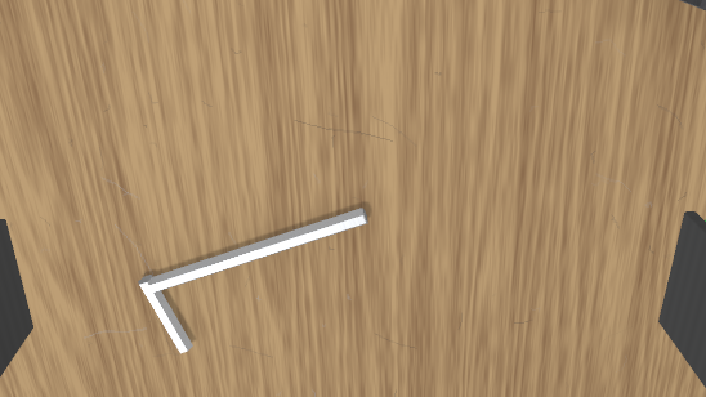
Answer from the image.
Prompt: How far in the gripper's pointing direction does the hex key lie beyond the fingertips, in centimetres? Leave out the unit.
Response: 9.7

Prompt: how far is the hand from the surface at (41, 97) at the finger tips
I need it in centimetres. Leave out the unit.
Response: 13.7

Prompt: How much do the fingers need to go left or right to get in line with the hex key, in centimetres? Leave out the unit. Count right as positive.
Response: -3.5

